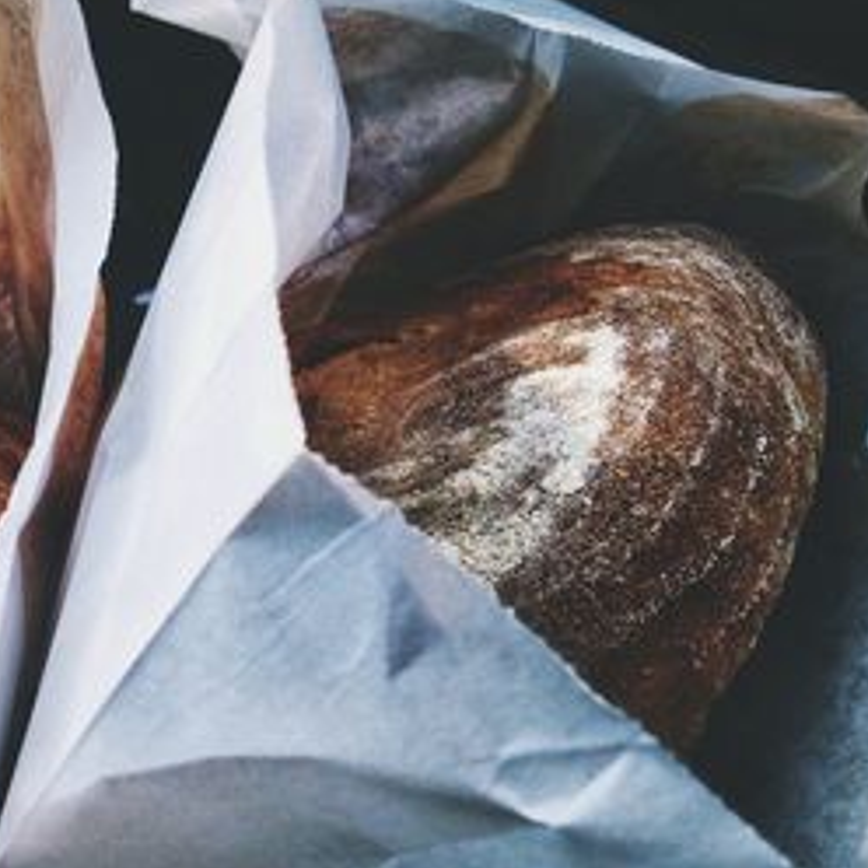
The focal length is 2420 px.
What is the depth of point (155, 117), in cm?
74.8
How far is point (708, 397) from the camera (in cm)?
58.0
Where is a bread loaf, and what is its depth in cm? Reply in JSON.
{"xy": [600, 446], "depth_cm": 56.8}
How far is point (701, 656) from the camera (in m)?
0.569
